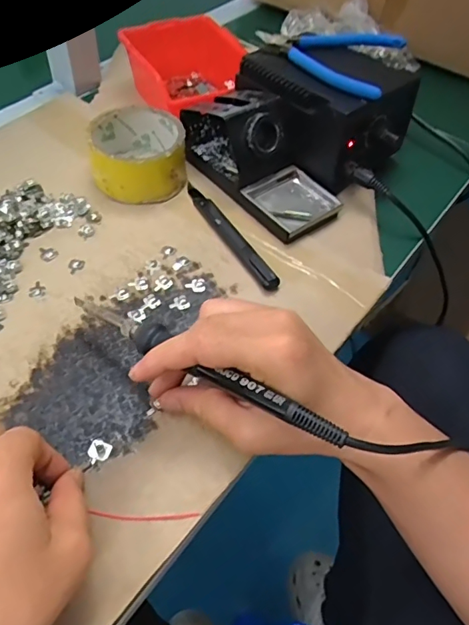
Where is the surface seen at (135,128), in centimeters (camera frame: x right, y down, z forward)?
(-9.7, -18.0, 48.9)

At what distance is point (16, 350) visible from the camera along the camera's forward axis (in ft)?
1.181

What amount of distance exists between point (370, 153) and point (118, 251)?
9.90 inches

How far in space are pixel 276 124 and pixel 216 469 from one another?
11.88 inches

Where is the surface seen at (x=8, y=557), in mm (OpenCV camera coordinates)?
(-97, 105, 213)

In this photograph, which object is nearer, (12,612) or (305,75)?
(12,612)

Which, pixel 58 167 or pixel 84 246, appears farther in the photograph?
pixel 58 167

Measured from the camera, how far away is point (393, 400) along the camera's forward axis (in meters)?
0.323

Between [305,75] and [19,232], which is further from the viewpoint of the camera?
[305,75]

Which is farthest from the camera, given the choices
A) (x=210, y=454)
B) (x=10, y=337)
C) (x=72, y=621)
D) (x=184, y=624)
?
(x=184, y=624)

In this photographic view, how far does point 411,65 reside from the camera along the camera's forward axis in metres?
0.650

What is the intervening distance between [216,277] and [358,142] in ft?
0.604

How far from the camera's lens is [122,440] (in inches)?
12.78

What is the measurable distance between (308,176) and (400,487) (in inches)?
11.65

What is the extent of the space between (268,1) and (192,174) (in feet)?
1.294

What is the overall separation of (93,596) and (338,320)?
0.253 metres

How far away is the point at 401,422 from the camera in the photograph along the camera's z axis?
315 mm

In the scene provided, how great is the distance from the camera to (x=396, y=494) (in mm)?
312

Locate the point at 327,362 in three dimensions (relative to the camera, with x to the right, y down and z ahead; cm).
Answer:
(5.5, 3.0, 29.7)

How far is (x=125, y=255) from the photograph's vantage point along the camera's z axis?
1.381 ft

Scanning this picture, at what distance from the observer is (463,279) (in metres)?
1.212

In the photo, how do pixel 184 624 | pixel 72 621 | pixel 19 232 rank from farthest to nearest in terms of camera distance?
pixel 184 624 > pixel 19 232 > pixel 72 621

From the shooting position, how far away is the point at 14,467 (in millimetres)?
233
